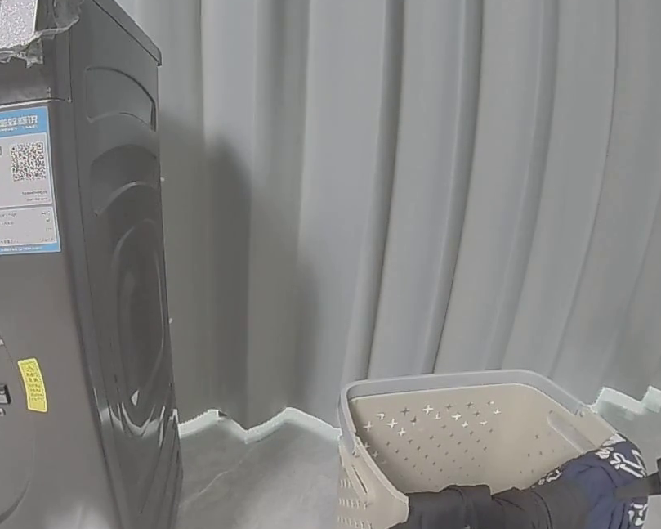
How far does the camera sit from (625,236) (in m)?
1.098

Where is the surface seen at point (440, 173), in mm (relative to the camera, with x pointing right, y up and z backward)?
(237, 195, -914)

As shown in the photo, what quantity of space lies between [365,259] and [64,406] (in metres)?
0.690

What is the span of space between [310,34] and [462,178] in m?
0.449

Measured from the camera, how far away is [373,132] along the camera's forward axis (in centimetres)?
84.6

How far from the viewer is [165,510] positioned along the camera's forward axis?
58.0 cm

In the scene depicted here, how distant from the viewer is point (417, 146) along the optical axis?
92.7cm

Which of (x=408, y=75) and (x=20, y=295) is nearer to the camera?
(x=20, y=295)

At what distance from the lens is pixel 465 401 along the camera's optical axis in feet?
2.233

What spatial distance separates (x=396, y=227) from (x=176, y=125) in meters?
0.527

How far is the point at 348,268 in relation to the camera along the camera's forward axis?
937mm

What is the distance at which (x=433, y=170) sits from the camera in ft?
3.025

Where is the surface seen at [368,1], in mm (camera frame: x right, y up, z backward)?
(89, 517, -786)

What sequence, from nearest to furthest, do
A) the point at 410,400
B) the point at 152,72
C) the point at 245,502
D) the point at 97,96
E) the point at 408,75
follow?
the point at 97,96
the point at 152,72
the point at 410,400
the point at 245,502
the point at 408,75

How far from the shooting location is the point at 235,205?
0.851 m

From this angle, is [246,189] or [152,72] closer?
[152,72]

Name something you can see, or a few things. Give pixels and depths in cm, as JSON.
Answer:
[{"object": "washing machine", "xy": [108, 243], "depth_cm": 37.2}]

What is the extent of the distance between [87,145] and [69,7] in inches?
4.41
